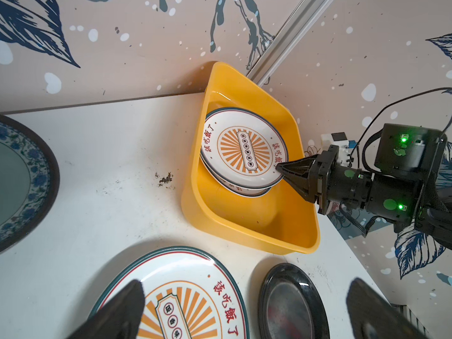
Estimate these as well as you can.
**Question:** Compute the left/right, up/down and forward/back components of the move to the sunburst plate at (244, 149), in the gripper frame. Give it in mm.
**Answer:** 5 to the right, 75 down, 334 forward

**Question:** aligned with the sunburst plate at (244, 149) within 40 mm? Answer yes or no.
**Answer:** No

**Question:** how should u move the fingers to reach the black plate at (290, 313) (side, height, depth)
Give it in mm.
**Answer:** 74 to the right, 253 down, 140 forward

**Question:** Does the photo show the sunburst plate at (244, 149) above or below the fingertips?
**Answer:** Above

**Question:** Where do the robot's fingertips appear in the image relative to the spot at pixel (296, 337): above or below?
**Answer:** Above

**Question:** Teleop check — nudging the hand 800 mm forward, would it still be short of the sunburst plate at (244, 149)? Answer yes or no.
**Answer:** No

